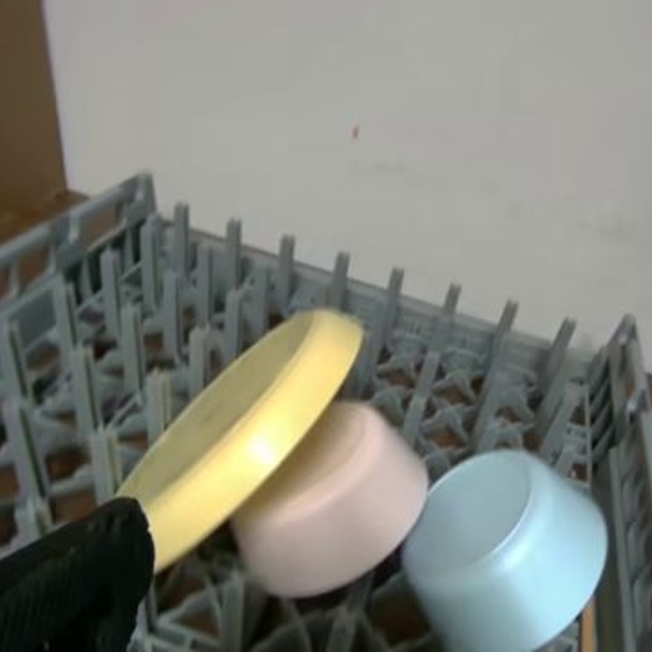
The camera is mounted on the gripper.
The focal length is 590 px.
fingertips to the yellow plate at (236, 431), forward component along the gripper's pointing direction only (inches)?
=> 5.5 in.
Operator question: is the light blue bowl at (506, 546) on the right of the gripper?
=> Yes.
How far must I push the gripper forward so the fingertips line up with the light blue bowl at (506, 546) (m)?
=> 0.144 m.
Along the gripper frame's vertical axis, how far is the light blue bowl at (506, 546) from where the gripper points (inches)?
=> Down by 6.1 in.
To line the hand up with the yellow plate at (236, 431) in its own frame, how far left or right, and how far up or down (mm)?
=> Left by 75 mm; down by 83 mm.
